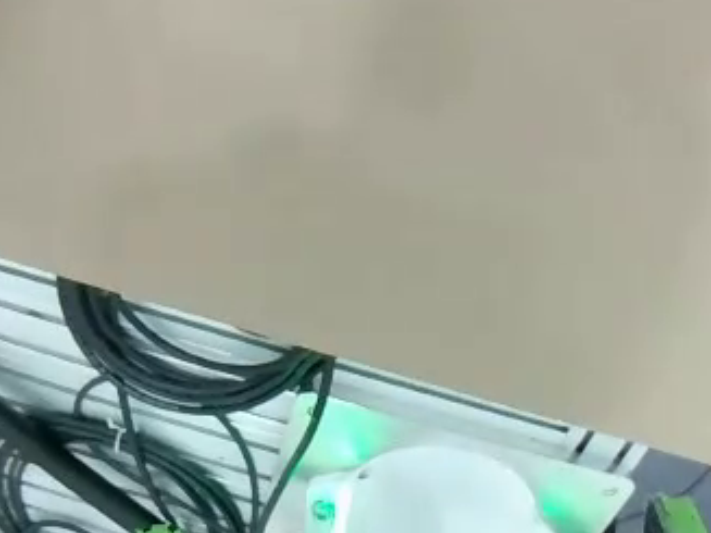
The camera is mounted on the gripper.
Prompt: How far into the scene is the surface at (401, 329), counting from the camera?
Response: About 297 mm from the camera.

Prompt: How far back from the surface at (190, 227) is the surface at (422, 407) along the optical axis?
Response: Around 179 mm, I think.

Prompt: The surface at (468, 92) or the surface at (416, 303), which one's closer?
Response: The nearer one is the surface at (468, 92).

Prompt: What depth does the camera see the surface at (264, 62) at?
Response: Around 260 mm.

